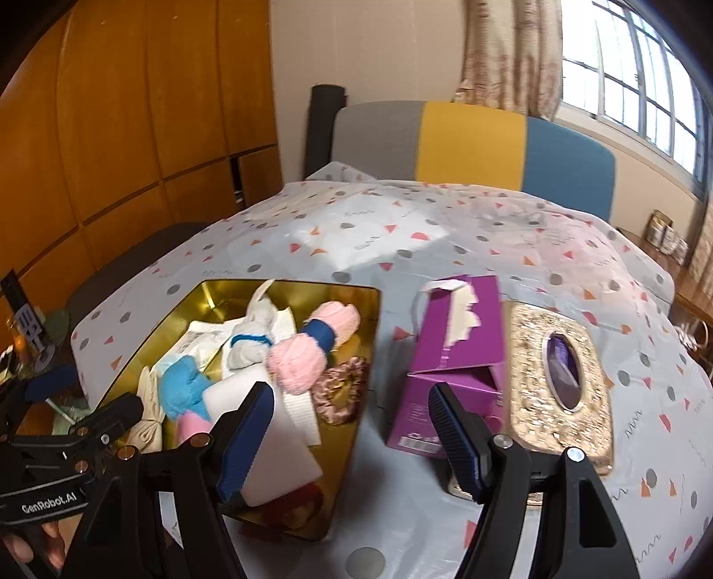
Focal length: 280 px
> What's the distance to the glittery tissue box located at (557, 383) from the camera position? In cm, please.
15.3 cm.
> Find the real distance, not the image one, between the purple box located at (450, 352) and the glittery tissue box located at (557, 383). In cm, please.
9.9 cm.
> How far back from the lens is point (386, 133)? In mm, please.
863 mm.
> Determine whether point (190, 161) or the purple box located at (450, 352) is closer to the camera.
The purple box located at (450, 352).
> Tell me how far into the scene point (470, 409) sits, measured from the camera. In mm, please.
156 mm.
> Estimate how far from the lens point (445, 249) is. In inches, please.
20.4 in.
